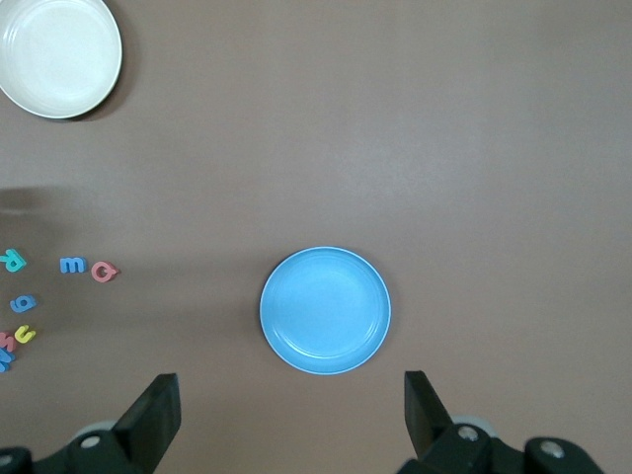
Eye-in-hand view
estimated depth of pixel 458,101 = 0.57 m
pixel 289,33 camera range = 0.57 m
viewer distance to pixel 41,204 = 0.59 m
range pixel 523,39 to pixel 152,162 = 0.59 m
